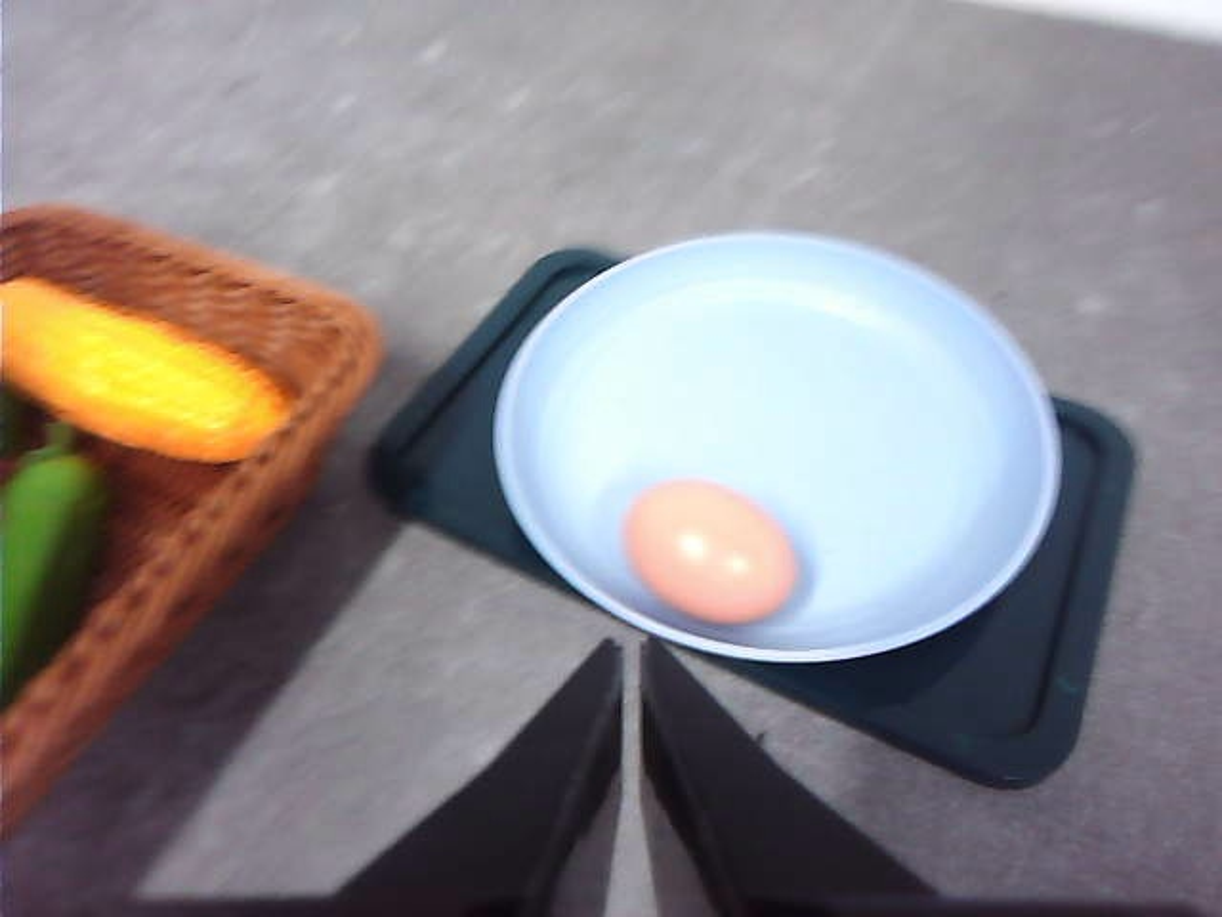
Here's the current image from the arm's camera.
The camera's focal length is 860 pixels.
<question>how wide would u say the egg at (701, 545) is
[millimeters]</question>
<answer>57mm.</answer>
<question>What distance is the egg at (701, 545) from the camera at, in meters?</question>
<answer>0.266m.</answer>
